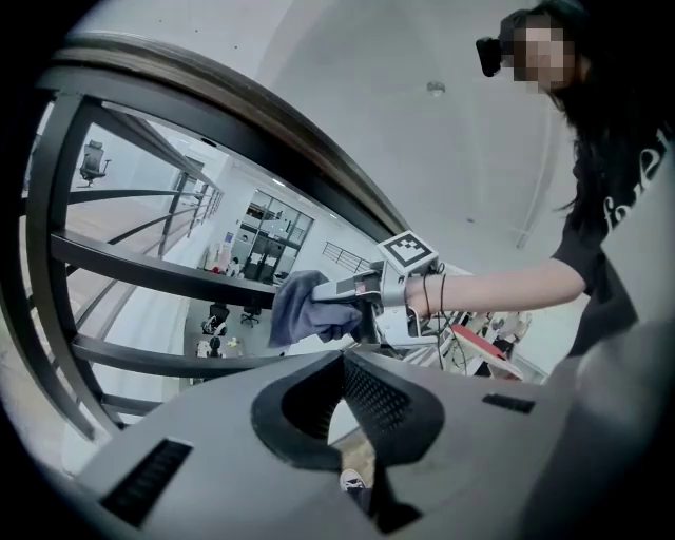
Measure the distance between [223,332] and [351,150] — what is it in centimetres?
609.8

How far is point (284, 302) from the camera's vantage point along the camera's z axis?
0.227 m

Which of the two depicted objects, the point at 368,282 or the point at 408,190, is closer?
the point at 368,282

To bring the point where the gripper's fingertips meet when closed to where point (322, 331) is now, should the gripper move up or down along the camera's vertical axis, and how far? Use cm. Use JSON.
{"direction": "down", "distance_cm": 3.3}

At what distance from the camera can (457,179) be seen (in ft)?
9.966

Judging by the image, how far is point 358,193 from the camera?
0.743 feet

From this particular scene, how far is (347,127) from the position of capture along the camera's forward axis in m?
3.062

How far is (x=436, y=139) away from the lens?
2446 mm

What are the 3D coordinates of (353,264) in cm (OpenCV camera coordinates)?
(57.6, -32.2, 797.3)

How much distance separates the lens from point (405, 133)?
8.749ft

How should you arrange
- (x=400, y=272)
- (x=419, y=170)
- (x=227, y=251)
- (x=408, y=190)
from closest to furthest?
(x=400, y=272), (x=419, y=170), (x=408, y=190), (x=227, y=251)

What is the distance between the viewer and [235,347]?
309.5 cm

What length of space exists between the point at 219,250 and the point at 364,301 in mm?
8492

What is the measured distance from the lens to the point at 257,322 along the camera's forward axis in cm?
543.2

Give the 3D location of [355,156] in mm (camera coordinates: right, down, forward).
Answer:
(392, -3317, 4039)

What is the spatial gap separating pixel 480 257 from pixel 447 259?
1158 mm

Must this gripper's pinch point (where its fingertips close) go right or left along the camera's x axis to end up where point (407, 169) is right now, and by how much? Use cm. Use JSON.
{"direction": "right", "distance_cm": 171.5}

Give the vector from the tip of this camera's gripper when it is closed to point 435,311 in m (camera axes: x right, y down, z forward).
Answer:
(0.121, 0.004, 0.090)

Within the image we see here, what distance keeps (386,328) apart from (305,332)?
115 mm

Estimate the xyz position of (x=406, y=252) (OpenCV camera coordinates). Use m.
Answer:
(0.088, -0.025, 0.208)

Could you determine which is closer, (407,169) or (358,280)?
(358,280)

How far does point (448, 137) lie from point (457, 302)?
153.34 inches

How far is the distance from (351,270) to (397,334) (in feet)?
25.550

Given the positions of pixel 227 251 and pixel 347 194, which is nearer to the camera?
pixel 347 194

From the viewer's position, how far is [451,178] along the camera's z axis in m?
3.103

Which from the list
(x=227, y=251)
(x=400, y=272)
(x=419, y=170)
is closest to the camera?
(x=400, y=272)

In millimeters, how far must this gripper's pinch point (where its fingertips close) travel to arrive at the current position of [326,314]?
107
